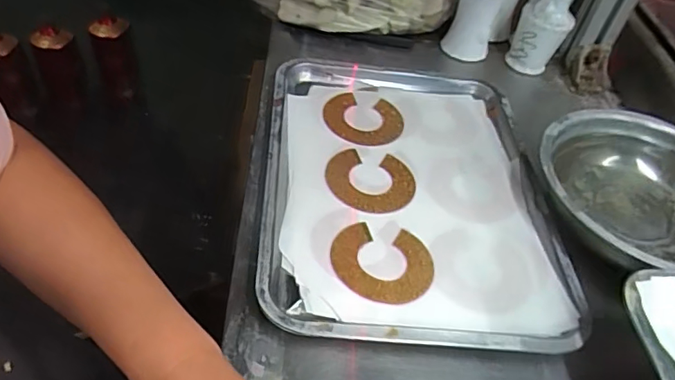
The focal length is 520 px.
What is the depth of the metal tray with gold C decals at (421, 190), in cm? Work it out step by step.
Edge pixels: (254, 286), (582, 288)
Physical size ≈ 30.3 cm
Size in pixels = √((582 − 254)² + (288 − 286)²) = 328 px
Distance = focal length × physical size ÷ size in pixels = 520 × 30.3 ÷ 328 = 48.0 cm
